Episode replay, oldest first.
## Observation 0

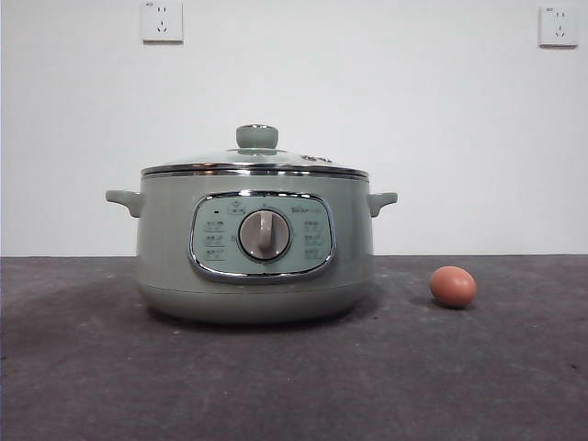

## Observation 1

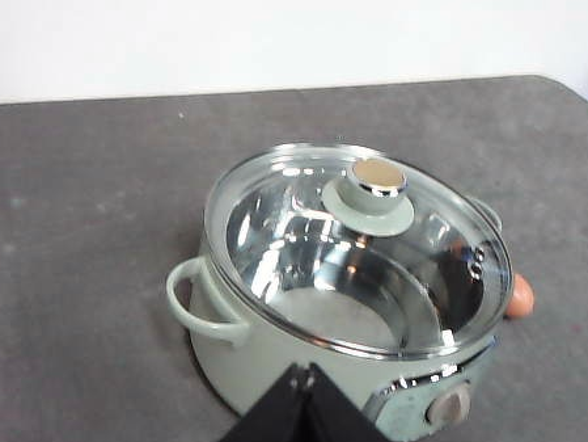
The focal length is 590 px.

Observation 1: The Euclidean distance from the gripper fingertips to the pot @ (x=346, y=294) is 44 cm.
